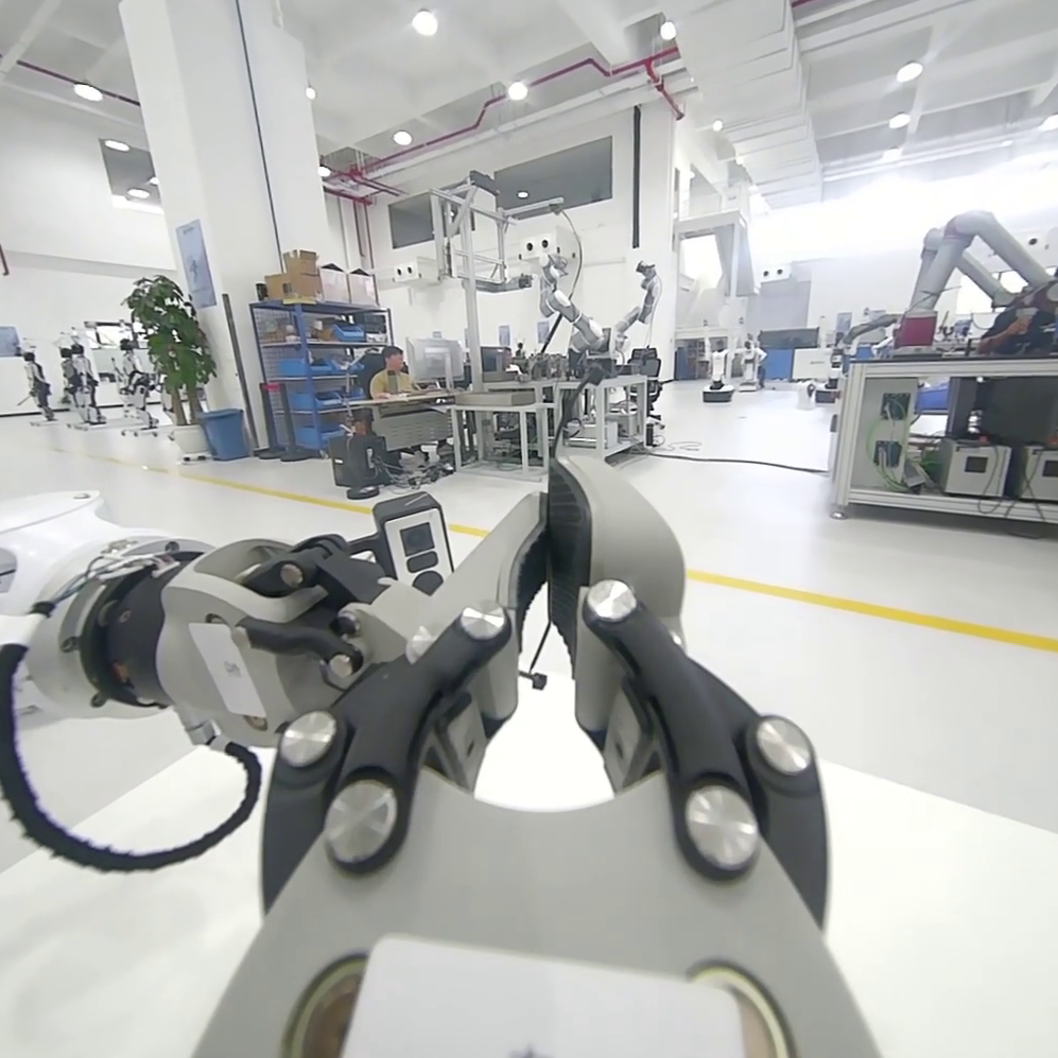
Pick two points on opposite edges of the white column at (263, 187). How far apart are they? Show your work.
True size ~ 126.3 cm
Endpoints: (164, 209), (318, 175)
Size in the image = sqrt((318 - 164)**2 + (209 - 175)**2) = 158 px
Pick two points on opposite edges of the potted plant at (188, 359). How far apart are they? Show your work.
True size ~ 47.5 cm
Endpoints: (157, 371), (210, 352)
Size in the image = sqrt((210 - 157)**2 + (371 - 352)**2) = 56 px
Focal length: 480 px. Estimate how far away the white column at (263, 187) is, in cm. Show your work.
Distance = focal length * true size / size in the image = 480 * 126.3 / 158 = 383.7 cm
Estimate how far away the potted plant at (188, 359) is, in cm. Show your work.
Distance = focal length * true size / size in the image = 480 * 47.5 / 56 = 407.1 cm
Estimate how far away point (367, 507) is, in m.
3.354
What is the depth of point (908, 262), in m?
5.620
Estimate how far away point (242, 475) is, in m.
4.154
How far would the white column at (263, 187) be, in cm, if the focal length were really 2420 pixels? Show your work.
Distance = focal length * true size / size in the image = 2420 * 126.3 / 158 = 1934.5 cm
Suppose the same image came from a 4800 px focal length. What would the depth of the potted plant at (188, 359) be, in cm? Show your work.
Distance = focal length * true size / size in the image = 4800 * 47.5 / 56 = 4071.4 cm
